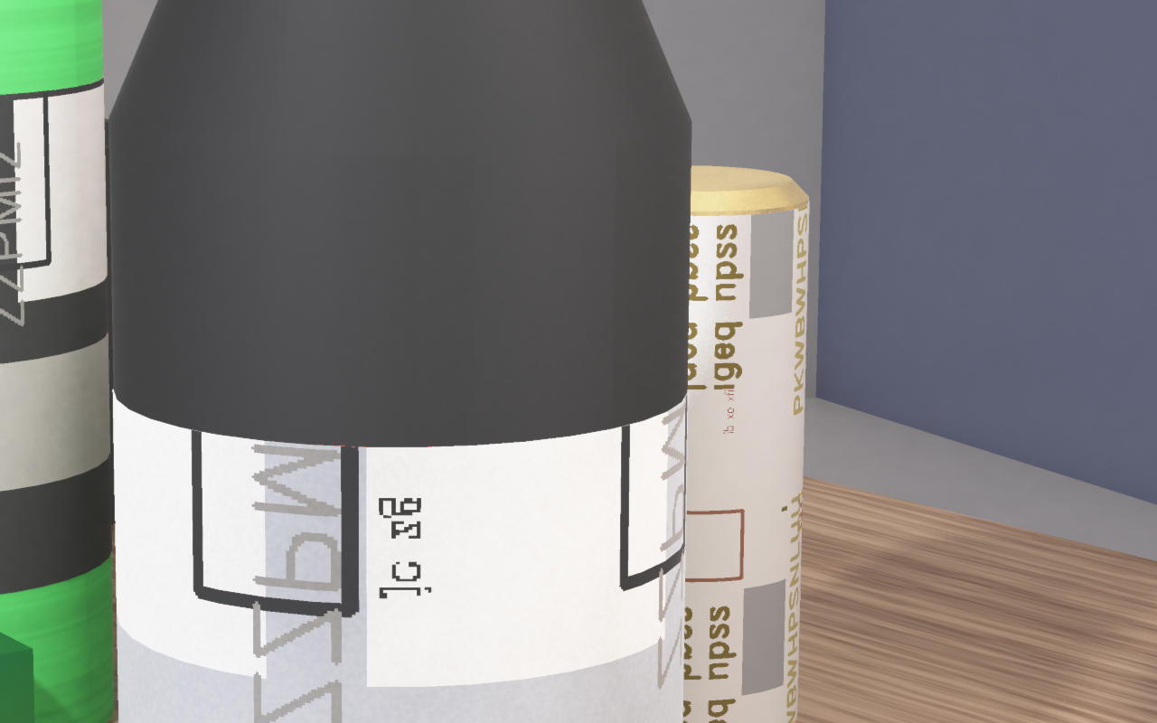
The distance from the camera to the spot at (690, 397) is 74.3 centimeters.
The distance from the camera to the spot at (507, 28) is 39.6 centimeters.
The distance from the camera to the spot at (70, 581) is 76.3 centimeters.
